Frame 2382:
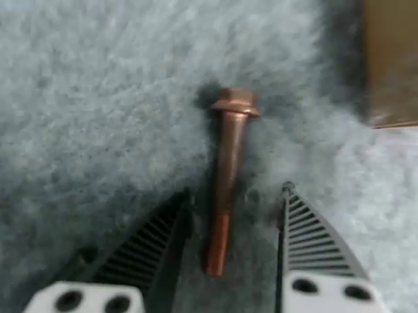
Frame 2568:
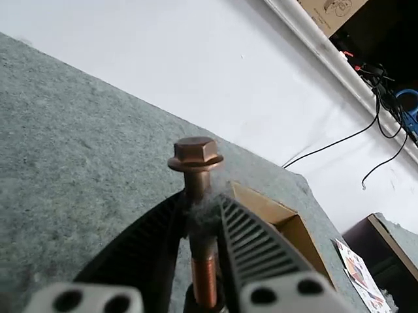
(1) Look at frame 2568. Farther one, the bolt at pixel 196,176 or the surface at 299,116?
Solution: The surface at 299,116.
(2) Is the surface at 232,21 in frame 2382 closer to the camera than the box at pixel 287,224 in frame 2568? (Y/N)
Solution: Y.
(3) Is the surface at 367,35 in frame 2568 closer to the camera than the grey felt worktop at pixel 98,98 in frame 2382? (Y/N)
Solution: N.
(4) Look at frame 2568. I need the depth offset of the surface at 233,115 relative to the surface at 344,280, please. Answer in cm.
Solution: 11.5 cm.
